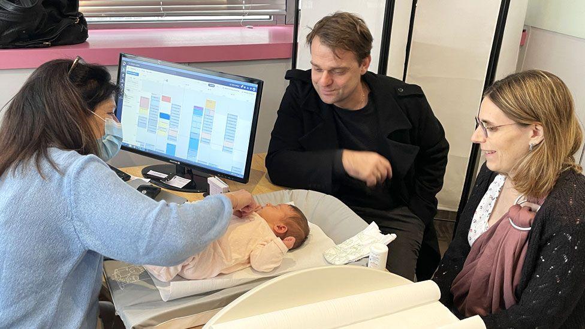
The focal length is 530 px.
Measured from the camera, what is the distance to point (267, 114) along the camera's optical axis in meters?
2.64

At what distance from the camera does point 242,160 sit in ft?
6.10

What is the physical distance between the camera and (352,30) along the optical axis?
1.92 meters

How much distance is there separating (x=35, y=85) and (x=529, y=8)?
108 inches

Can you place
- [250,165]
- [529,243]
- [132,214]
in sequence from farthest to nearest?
[250,165] → [529,243] → [132,214]

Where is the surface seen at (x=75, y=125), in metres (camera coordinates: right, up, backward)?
(-0.49, 0.09, -1.20)

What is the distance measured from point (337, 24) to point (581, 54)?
4.55 ft

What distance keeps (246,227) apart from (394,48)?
1192mm

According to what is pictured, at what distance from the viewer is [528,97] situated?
57.4 inches

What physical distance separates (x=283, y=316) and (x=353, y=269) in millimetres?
225

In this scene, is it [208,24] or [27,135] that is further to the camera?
[208,24]

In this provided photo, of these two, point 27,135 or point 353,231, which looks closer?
point 27,135

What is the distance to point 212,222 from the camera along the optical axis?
1230 millimetres

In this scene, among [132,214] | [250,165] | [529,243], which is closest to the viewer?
[132,214]

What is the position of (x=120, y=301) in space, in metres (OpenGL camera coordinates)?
(-0.42, -0.33, -1.28)

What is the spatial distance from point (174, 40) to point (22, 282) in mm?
1572

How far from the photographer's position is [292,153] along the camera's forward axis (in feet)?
6.57

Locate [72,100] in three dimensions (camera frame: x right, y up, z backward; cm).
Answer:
(-50, 15, -121)

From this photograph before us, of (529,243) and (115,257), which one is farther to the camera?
(529,243)

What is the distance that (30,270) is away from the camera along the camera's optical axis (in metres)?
1.13

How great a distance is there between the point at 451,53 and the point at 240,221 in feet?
4.87

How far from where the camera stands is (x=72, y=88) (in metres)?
1.22

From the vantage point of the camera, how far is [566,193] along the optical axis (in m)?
1.42
